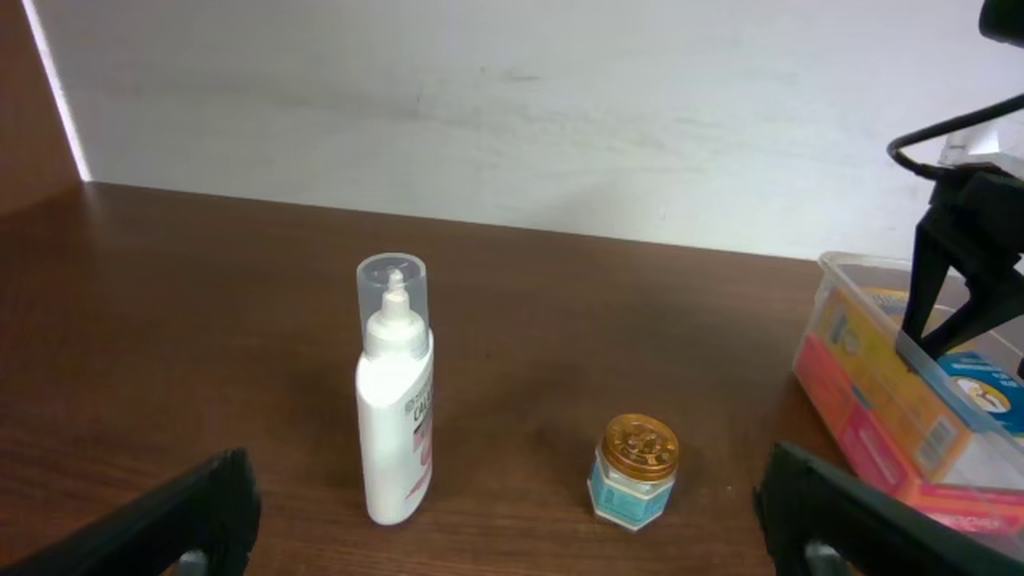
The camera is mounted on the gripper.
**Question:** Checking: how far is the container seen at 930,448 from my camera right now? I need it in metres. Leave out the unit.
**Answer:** 0.28

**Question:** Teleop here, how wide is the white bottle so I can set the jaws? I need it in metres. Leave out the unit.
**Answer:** 0.03

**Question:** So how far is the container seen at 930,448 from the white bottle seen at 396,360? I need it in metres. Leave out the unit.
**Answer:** 0.29

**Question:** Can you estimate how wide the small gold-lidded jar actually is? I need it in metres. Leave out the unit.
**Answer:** 0.04

